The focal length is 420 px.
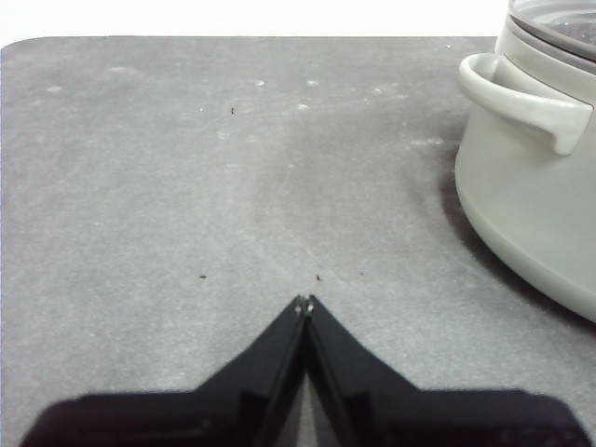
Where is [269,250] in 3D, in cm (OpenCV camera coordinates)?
(-2.4, 1.8, 28.6)

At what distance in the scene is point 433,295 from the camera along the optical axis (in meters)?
0.26

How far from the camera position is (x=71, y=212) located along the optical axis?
1.031 ft

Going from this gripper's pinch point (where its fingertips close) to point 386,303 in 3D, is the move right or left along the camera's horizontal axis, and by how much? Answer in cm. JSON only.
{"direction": "right", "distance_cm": 4.8}

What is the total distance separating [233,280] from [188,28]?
1.823 ft

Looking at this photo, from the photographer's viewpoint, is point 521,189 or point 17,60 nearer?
point 521,189

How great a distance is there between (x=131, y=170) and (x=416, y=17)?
53.7cm

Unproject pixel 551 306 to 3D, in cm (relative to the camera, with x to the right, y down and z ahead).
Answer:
(14.6, 4.9, 25.2)

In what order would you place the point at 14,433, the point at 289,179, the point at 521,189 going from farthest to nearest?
the point at 289,179 → the point at 521,189 → the point at 14,433

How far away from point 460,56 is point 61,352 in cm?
60.9

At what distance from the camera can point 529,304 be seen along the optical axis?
254mm

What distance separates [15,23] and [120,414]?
81.3cm

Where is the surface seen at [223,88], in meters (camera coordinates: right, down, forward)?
(-0.098, -0.163, 0.508)

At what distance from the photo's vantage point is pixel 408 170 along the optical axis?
36.9 cm

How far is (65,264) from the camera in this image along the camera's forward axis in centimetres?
27.3

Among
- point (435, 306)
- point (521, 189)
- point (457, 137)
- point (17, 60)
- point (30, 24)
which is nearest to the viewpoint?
point (521, 189)

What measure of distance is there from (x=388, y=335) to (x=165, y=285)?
0.14 metres

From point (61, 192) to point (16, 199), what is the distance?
0.03 m

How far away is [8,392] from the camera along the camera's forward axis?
20.5 cm

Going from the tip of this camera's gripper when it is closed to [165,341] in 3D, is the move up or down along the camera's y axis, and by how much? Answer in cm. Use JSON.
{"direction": "down", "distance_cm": 3.7}

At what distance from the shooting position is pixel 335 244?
0.29 m

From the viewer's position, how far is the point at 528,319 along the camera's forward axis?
0.803 ft

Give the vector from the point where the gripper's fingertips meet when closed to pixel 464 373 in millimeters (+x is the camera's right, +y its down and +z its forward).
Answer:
(81, 50, 85)

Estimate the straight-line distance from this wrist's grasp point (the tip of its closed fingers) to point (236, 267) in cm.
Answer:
14.7

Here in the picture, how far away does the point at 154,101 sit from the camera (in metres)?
0.47

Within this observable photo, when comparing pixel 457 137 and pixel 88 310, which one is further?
pixel 457 137

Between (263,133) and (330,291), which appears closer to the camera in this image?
(330,291)
